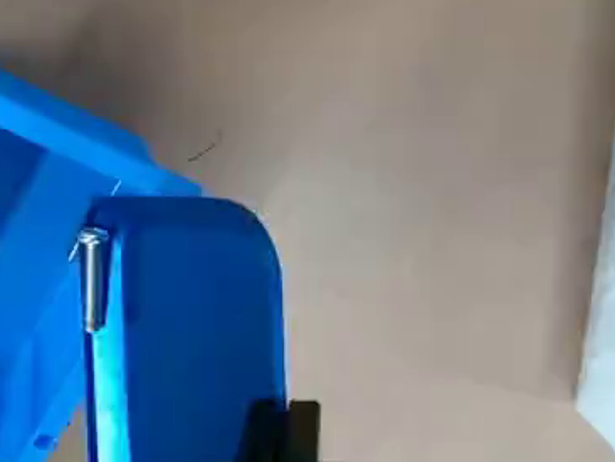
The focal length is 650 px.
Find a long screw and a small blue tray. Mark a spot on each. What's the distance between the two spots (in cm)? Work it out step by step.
Long screw: pixel (91, 279), depth ≈ 14.7 cm
Small blue tray: pixel (178, 331), depth ≈ 15.1 cm
Gap in the image plane ≈ 2.3 cm
Depth gap = 15.1 − 14.7 = 0.4 cm
Total distance = √(gap in the image plane² + depth gap²) = √(2.3² + 0.4²) = 2.3 cm
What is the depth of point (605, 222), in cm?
42.3
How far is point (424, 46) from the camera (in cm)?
34.0
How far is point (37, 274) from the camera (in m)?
0.313
